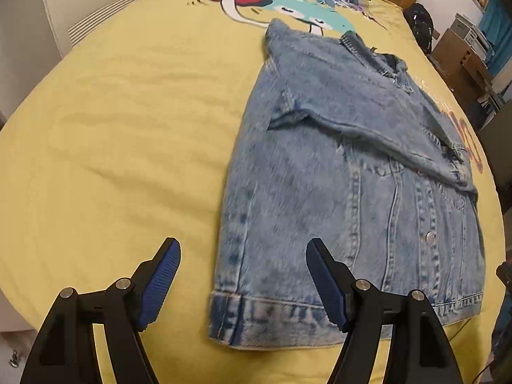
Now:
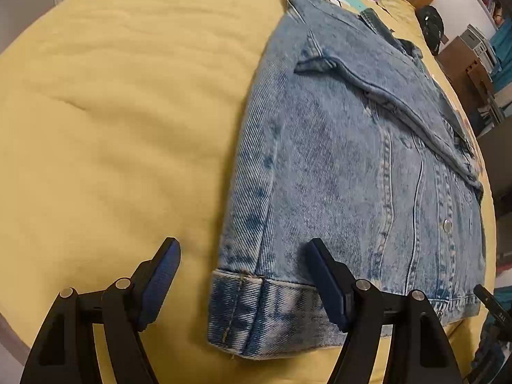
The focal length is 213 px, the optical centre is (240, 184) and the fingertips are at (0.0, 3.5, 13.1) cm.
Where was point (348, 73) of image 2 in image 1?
[318, 120]
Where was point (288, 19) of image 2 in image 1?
[264, 75]
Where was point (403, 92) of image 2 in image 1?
[377, 121]
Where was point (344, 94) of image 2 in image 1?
[316, 139]
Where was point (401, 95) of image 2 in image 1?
[374, 126]
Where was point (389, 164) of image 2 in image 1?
[358, 196]
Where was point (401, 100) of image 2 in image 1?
[373, 131]
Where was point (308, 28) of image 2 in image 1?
[283, 81]
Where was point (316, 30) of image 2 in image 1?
[290, 81]
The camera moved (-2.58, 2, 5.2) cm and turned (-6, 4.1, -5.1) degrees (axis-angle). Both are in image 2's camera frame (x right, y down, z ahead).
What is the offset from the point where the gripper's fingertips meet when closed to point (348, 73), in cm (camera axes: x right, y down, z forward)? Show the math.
Match in image 1: (318, 120)
Lens distortion: too large to triangulate
Depth by eye ~ 17.1 cm
Right of the camera ~ 10.7 cm
Down from the camera ~ -11.0 cm
Offset = (right, down, depth) - fingertips = (10.7, -11.0, 17.1) - (0.0, 3.5, 13.1) = (10.7, -14.5, 4.0) cm
Between the fingers? no
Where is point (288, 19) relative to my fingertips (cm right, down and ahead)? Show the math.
Match in image 1: (264, 75)
Lens distortion: too large to triangulate
Depth by eye ~ 19.0 cm
Right of the camera ~ 5.6 cm
Down from the camera ~ -19.4 cm
Offset = (right, down, depth) - fingertips = (5.6, -19.4, 19.0) - (0.0, 3.5, 13.1) = (5.6, -22.9, 5.9) cm
Between the fingers? no
